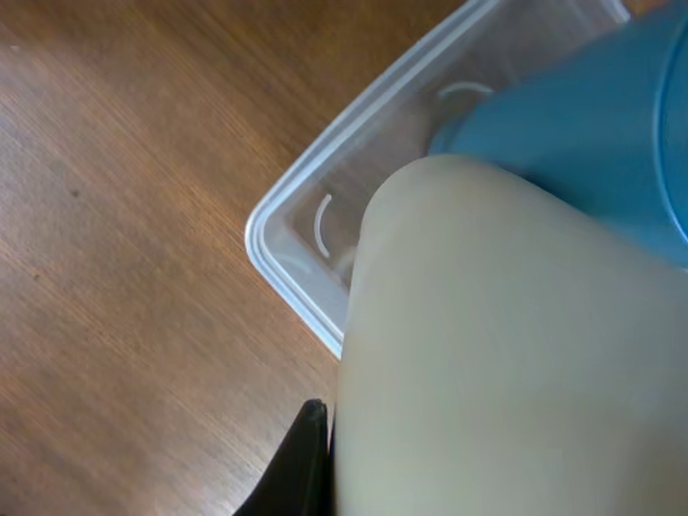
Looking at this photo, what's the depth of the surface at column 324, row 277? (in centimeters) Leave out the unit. 29.9
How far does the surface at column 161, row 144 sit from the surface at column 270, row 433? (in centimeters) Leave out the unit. 20.0
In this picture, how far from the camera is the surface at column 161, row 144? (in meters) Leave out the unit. 0.281
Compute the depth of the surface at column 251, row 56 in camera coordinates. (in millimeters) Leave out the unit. 279
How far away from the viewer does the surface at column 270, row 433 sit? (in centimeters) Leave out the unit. 31.2
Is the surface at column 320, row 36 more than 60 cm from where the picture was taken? no
